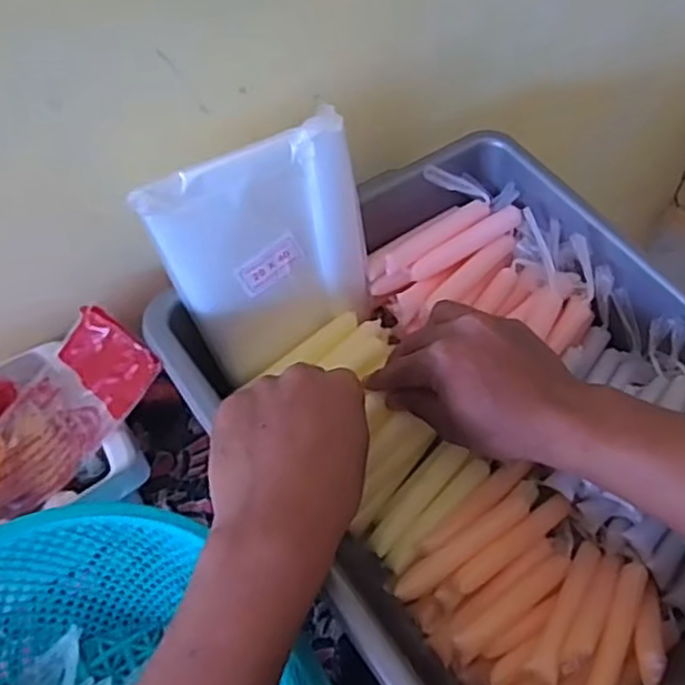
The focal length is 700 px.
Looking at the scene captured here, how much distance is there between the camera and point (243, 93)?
45.4 centimetres

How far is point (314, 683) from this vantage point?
0.383m

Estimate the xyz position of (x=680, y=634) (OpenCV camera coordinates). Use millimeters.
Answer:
(214, 182, 414)

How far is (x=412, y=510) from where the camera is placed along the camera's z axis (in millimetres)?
483

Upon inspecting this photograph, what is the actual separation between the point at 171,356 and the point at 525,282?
10.13 inches

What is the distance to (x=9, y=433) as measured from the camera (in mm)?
491

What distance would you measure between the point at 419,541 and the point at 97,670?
0.665ft

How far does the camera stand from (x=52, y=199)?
435 millimetres

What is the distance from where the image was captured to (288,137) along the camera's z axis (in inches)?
16.54

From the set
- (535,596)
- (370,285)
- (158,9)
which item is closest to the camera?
(158,9)

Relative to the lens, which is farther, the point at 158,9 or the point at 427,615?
the point at 427,615

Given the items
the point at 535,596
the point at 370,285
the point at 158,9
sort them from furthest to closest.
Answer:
the point at 370,285 > the point at 535,596 > the point at 158,9

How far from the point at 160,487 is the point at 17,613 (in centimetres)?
11.1

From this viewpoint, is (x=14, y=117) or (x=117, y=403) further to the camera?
(x=117, y=403)

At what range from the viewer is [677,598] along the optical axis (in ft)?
1.391

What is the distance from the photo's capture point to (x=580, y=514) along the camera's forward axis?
45.1 centimetres

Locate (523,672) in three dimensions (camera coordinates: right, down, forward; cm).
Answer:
(10.8, 18.7, 39.9)

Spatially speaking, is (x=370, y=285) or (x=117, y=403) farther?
(x=370, y=285)

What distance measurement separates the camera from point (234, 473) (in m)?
0.374

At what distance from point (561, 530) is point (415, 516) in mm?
101

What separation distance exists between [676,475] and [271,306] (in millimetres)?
288

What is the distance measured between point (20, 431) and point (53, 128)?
7.52 inches

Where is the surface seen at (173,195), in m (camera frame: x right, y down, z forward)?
(-0.088, -0.085, 0.417)
